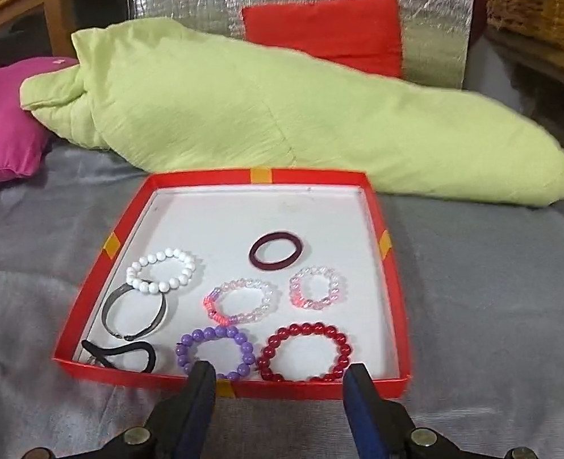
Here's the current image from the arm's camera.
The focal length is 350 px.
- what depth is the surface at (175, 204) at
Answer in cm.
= 41.2
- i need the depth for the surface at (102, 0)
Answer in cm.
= 80.9
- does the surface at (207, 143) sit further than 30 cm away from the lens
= yes
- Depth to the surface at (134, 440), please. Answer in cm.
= 6.5
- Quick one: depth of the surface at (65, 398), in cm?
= 21.5
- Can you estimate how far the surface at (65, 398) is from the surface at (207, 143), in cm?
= 34.6
